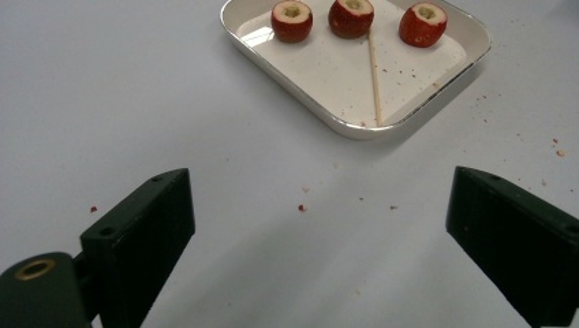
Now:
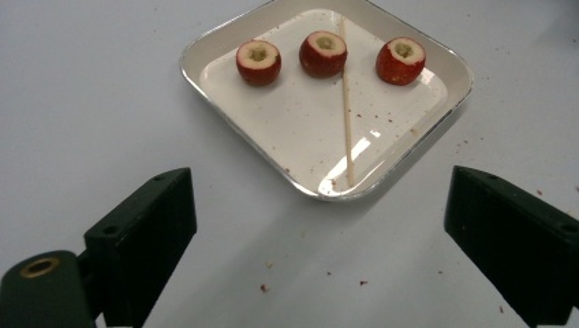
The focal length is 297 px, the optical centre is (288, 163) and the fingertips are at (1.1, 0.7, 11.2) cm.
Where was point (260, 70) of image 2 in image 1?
[294, 25]
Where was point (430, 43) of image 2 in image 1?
[451, 9]
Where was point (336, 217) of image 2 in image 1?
[366, 153]
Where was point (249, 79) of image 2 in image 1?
[283, 35]
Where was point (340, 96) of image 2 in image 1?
[367, 54]
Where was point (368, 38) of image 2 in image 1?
[390, 8]
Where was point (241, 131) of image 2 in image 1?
[280, 74]
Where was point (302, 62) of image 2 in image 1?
[331, 22]
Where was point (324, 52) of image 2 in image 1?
[353, 11]
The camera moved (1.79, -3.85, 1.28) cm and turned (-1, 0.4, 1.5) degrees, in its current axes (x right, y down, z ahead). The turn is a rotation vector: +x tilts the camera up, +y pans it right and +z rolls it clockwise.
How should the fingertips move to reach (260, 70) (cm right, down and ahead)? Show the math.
In image 1: (294, 25)
Lens distortion: small
Corrected for the turn = (294, 25) rotated by (1, -0.4, -1.5) degrees = (288, 19)
Shift in y = 19 − 70 = -51 px
Pixels from centre = 19 − 163 = -144 px
Depth = (focal length × move down − pixels from centre × move ahead) ÷ shift = (297 × (-3.85) − (-144) × 1.28) ÷ (-51) = (-1143.45 − (-184.32)) ÷ (-51) = -959.13 ÷ (-51) = 18.8 cm
Right of the camera = (x − centre x) × depth ÷ focal length = (260 − 288) × 18.8 ÷ 297 = -1.8 cm
Down from the camera = (y − centre y) × depth ÷ focal length = (70 − 163) × 18.8 ÷ 297 = -5.9 cm
Offset = (right, down, depth) − fingertips = (-1.8, -5.9, 18.8) − (1.1, 0.7, 11.2) = (-2.9, -6.6, 7.6) cm
Between the fingers? no
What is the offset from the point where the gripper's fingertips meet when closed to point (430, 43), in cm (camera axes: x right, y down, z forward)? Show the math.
In image 1: (451, 9)
Lens distortion: small
Corrected for the turn = (451, 9) rotated by (1, -0.4, -1.5) degrees = (446, -1)
Shift in y = -1 − 43 = -44 px
Pixels from centre = -1 − 163 = -164 px
Depth = (focal length × move down − pixels from centre × move ahead) ÷ shift = (297 × (-3.85) − (-164) × 1.28) ÷ (-44) = (-1143.45 − (-209.92)) ÷ (-44) = -933.53 ÷ (-44) = 21.2 cm
Right of the camera ≈ 10.2 cm
Down from the camera ≈ -8.7 cm
Offset = (right, down, depth) − fingertips = (10.2, -8.7, 21.2) − (1.1, 0.7, 11.2) = (9.1, -9.4, 10.0) cm
Between the fingers? no
